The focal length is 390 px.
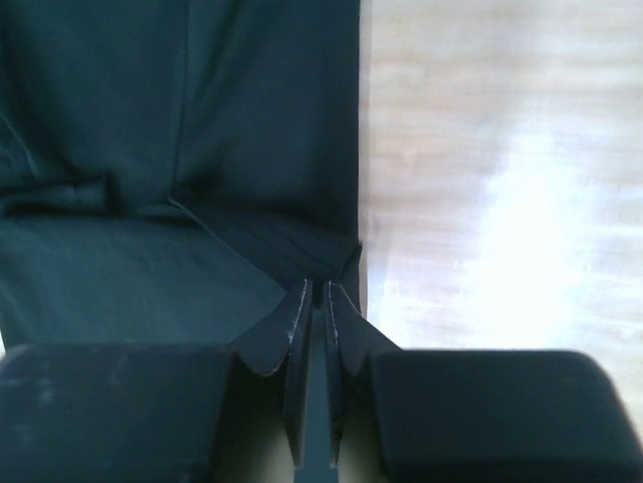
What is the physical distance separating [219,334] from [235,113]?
0.120 meters

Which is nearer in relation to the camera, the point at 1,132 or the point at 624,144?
the point at 624,144

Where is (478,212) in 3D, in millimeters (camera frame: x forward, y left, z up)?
(180, -71, 13)

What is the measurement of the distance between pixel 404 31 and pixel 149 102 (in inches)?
4.84

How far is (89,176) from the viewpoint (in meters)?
0.208

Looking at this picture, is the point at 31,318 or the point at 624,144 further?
the point at 31,318

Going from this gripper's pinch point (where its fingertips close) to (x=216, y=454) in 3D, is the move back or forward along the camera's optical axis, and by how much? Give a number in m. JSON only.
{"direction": "back", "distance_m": 0.113}

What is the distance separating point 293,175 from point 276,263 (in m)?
0.041

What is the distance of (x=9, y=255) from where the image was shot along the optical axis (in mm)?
237

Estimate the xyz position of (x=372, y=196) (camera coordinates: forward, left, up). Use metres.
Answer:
(0.188, -0.023, 0.021)

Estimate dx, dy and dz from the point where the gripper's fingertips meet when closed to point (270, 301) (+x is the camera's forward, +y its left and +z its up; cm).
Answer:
(5.6, 2.4, -1.3)

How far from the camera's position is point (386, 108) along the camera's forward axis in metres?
0.175

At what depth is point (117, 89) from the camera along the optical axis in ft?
0.628

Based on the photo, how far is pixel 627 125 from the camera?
0.158m

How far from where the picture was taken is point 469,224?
182mm

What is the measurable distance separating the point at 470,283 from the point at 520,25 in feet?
0.368

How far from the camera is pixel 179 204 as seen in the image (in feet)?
0.638

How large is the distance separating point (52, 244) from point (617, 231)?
291 millimetres

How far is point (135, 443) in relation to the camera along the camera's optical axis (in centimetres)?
3.0

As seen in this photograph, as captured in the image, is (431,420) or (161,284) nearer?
(431,420)

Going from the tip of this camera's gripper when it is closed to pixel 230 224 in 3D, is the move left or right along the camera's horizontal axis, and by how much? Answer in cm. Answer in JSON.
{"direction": "left", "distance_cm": 4.2}

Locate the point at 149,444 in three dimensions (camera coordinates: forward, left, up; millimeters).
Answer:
(30, 13, -15)

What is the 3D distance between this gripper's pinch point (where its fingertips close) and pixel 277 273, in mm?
39

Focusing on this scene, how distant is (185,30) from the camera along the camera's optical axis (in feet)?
0.574

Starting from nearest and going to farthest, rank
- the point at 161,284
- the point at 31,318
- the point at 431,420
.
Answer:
1. the point at 431,420
2. the point at 161,284
3. the point at 31,318

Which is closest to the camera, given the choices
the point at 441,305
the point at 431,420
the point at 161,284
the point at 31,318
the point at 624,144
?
the point at 431,420
